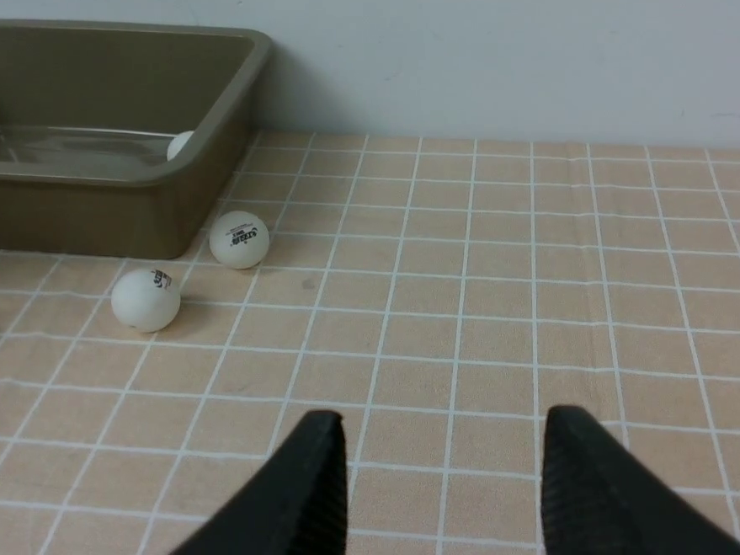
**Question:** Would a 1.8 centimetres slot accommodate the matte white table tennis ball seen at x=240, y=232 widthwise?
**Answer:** nope

